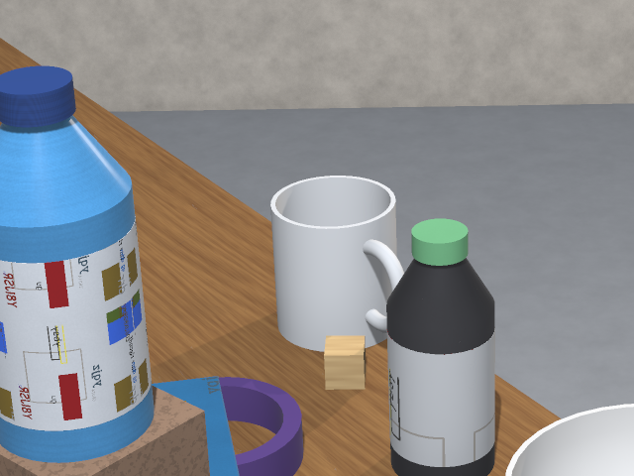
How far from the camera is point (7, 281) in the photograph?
66.2 centimetres

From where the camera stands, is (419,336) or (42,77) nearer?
(42,77)

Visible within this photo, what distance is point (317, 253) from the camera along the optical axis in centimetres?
107.6

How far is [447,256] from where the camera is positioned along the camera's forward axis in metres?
0.917

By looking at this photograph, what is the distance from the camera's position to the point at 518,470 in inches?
34.57

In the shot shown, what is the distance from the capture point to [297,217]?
113.8 centimetres

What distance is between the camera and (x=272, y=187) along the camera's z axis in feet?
11.805

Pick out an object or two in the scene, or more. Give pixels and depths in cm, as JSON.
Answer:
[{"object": "block", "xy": [345, 362], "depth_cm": 105.6}, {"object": "mug", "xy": [334, 260], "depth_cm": 107.7}]

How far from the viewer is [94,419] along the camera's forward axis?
27.15 inches

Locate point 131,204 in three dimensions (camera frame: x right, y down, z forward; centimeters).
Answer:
(-7.2, -1.3, 67.8)

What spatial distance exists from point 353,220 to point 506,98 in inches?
111.65

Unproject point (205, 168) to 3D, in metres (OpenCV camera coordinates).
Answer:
(-0.236, -0.148, 3.704)

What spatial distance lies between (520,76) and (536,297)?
91.8cm

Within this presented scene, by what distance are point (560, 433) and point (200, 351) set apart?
0.290m

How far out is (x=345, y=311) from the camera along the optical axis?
109.3cm

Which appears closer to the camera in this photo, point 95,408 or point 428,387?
point 95,408

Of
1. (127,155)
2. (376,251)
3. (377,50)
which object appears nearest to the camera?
(376,251)

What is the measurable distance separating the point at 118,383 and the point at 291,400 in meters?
0.329
